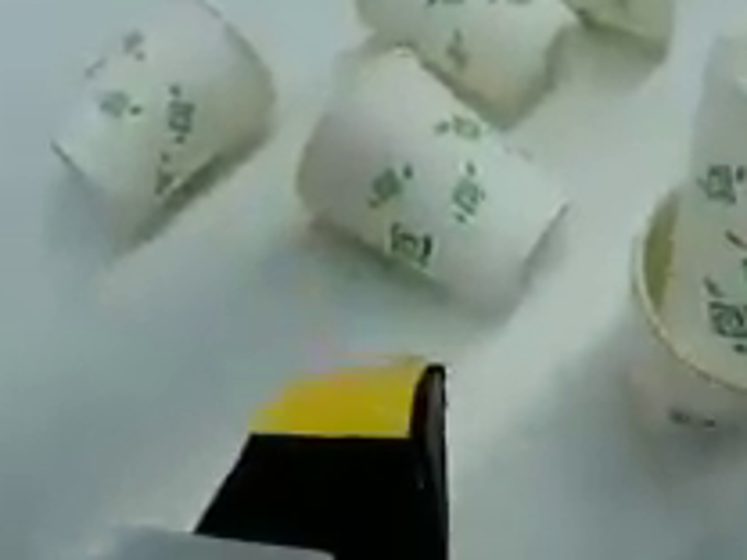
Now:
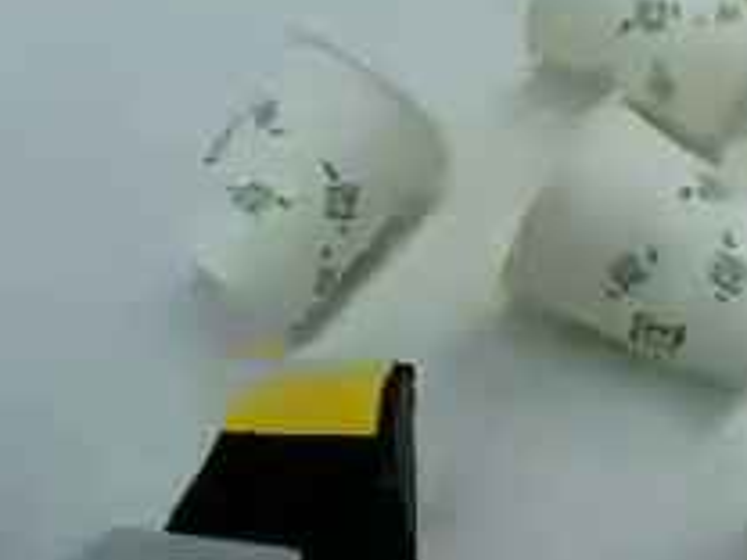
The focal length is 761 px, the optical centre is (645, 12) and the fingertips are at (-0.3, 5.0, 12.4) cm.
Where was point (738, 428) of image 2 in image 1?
[490, 347]
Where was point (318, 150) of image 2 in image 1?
[170, 76]
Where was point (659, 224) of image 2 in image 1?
[413, 148]
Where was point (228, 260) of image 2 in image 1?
[89, 152]
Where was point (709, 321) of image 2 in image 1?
[456, 239]
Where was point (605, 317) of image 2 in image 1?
[373, 229]
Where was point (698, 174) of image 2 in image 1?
[458, 116]
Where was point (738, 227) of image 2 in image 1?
[483, 161]
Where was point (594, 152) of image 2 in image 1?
[370, 87]
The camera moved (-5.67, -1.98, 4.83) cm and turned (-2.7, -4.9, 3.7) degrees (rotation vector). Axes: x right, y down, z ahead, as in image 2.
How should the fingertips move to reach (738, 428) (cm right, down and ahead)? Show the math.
Same point in image 1: (490, 347)
Lens distortion: too large to triangulate
Depth ~ 21.7 cm
Right of the camera ~ 3.0 cm
Down from the camera ~ 13.4 cm
Offset = (right, down, depth) - fingertips = (3.0, 13.4, 21.7) - (-0.3, 5.0, 12.4) = (3.3, 8.4, 9.3) cm
Would the fingertips close on that exact spot? no
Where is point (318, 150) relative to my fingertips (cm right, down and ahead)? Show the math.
Same point in image 1: (170, 76)
Lens distortion: noticeable, but triangulation still works here
With the camera's turn undone = (170, 76) rotated by (2.7, 4.9, -3.7) degrees = (261, 65)
Shift in y = 65 - 150 = -85 px
Pixels from centre = 65 - 12 = 53 px
Depth = (focal length * move down - pixels from centre * move ahead) / shift = (761 * (-1.98) - 53 * 4.83) / (-85) = (-1506.78 - 255.99) / (-85) = -1762.77 / (-85) = 20.7 cm
Right of the camera ~ -9.7 cm
Down from the camera ~ 4.1 cm
Offset = (right, down, depth) - fingertips = (-9.7, 4.1, 20.7) - (-0.3, 5.0, 12.4) = (-9.4, -0.9, 8.3) cm
Would the fingertips close on that exact spot? no
